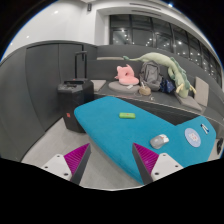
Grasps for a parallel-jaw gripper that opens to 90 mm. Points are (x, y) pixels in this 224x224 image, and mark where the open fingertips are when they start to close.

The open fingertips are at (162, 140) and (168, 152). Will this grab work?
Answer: No

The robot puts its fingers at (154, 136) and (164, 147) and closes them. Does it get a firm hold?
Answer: Yes

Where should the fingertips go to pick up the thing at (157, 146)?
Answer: [[153, 137], [163, 147]]

